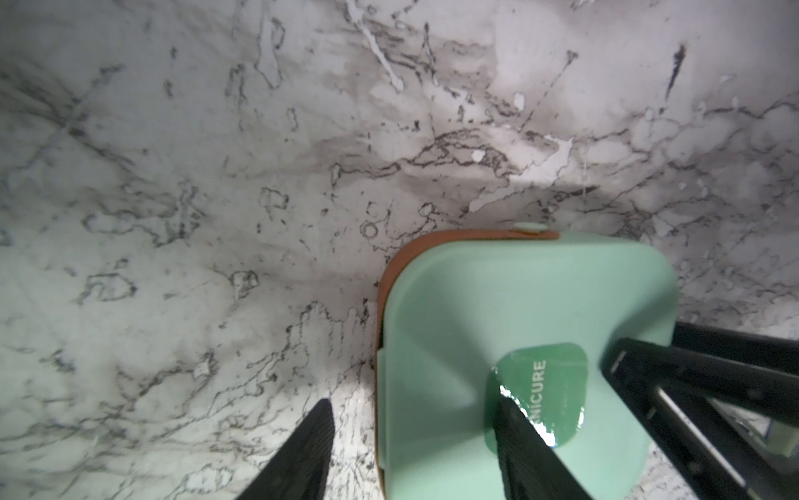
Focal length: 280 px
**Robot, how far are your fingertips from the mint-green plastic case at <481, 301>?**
Something like 0.047 m.

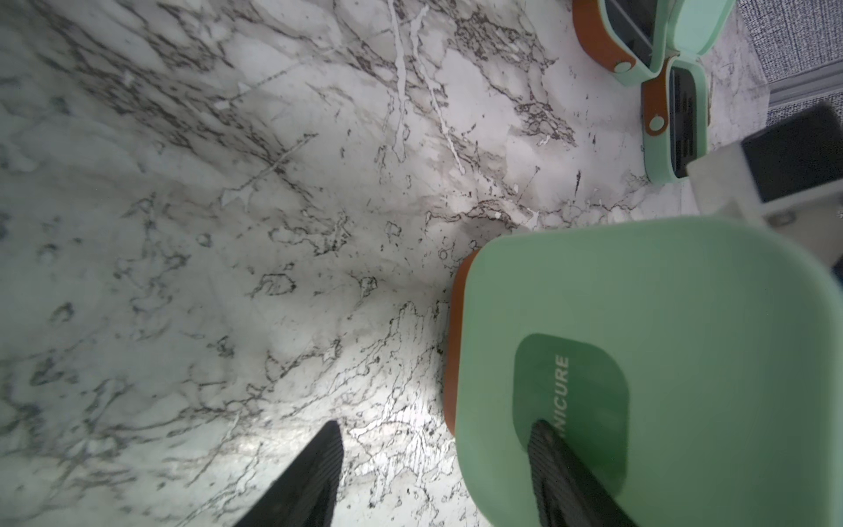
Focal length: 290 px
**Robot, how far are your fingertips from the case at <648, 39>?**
Something like 0.324 m.

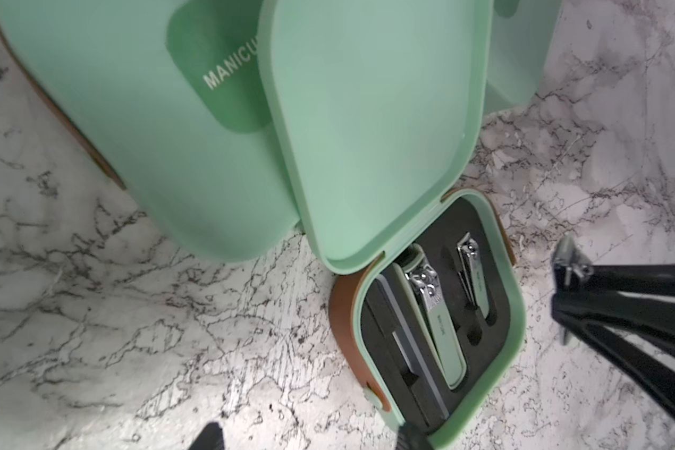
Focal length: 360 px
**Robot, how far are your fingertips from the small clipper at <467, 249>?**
Something like 0.138 m.

